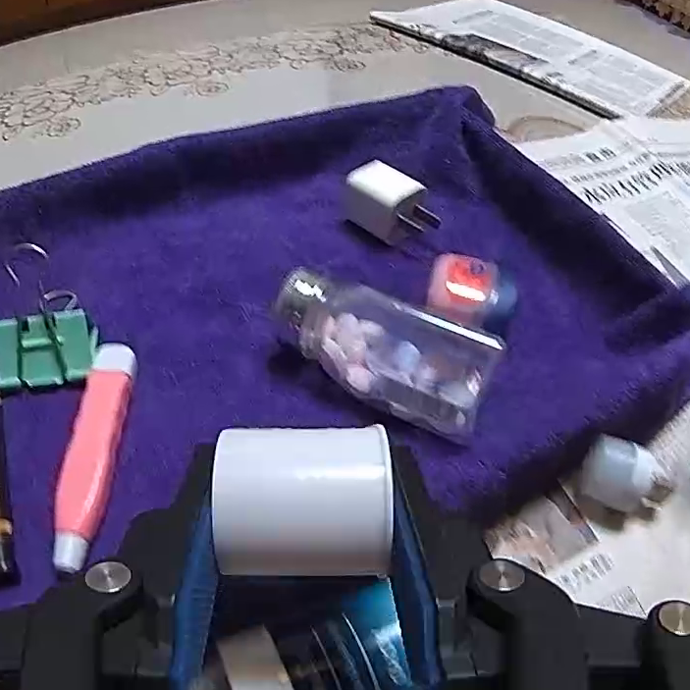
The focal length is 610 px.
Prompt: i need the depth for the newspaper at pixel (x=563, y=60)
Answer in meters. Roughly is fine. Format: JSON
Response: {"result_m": 0.48}

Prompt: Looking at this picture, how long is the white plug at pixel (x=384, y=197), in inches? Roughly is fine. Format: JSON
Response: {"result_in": 2}

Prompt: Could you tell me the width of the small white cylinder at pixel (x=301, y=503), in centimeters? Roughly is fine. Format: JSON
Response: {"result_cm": 3}

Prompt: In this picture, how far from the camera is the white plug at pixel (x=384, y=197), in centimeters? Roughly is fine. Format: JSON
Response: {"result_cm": 27}

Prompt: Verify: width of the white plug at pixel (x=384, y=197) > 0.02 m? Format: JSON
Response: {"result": true}

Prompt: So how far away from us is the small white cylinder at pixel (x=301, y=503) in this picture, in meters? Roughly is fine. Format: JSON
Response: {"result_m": 0.10}

